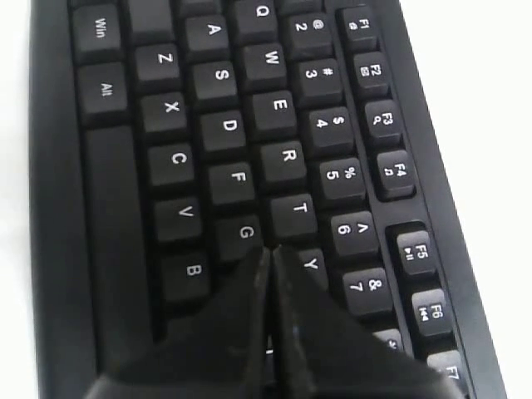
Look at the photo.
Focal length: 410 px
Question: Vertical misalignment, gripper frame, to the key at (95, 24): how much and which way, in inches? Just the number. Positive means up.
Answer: +3.0

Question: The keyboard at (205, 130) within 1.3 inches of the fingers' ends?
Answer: No.

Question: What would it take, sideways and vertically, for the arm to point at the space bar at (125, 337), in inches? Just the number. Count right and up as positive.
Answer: (-1.8, -0.6)

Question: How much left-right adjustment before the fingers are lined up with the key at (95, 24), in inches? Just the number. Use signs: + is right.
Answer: -2.5

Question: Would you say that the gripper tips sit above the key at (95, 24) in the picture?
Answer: No.

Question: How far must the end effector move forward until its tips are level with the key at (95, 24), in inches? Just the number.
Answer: 2.4

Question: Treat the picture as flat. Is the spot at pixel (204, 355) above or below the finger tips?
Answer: Below.

